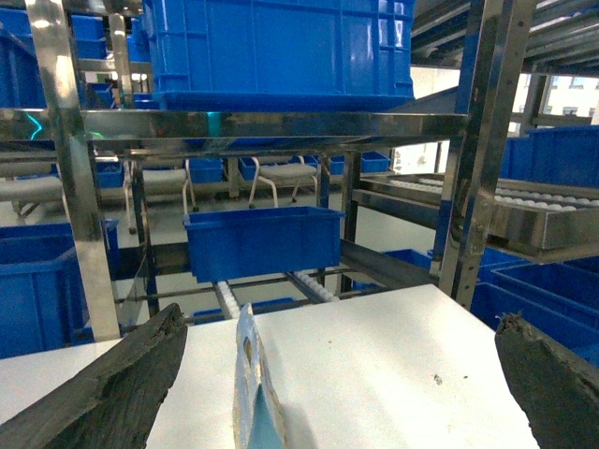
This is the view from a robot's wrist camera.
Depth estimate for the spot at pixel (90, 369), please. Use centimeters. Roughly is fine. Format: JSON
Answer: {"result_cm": 7}
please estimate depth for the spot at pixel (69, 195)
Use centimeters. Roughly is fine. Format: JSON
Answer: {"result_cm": 51}
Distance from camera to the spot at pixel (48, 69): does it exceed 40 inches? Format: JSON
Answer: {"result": false}
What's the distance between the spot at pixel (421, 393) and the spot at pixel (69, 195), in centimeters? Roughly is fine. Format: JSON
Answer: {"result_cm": 55}
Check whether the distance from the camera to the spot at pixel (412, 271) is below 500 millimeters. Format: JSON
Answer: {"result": false}
